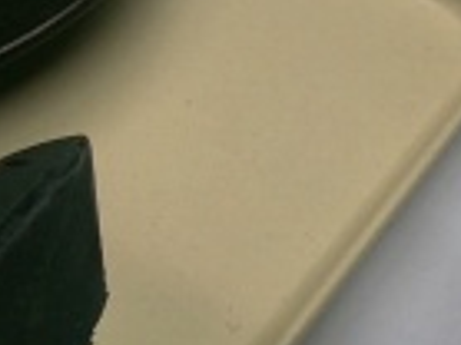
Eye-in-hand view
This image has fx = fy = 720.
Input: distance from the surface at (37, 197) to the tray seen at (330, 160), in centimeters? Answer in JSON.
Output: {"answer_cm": 10.5}
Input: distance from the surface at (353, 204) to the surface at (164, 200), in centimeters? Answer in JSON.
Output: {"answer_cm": 4.4}
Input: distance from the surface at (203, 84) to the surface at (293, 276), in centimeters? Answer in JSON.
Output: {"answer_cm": 6.2}
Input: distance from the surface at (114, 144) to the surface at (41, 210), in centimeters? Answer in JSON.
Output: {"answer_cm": 10.0}
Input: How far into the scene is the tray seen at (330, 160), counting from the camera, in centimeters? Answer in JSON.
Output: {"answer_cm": 17.6}
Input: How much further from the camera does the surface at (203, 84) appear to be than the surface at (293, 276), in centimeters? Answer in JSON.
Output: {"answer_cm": 3.6}
